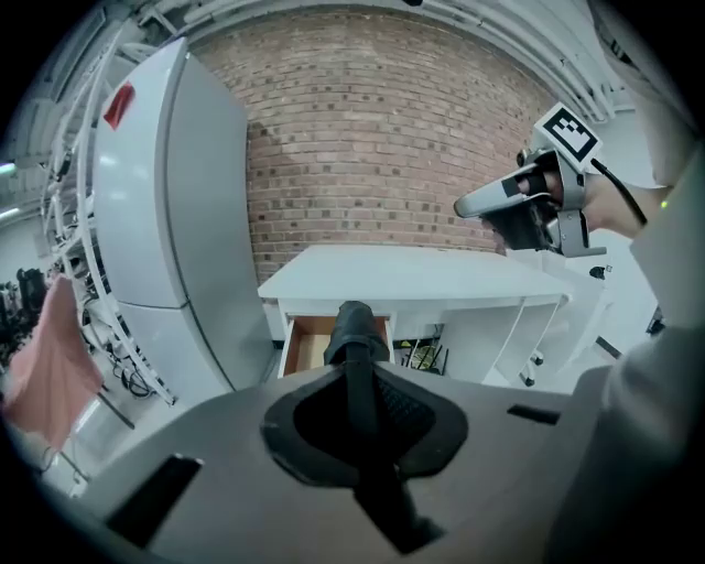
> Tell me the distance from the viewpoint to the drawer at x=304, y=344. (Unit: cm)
about 53.6 centimeters
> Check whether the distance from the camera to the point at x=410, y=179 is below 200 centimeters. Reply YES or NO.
YES
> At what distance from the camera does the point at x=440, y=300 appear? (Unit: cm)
about 42.3 centimeters
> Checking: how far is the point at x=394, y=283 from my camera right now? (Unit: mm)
about 455 millimeters
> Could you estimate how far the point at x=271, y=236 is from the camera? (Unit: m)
about 0.884 meters
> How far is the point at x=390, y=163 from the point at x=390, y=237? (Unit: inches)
about 16.0 inches
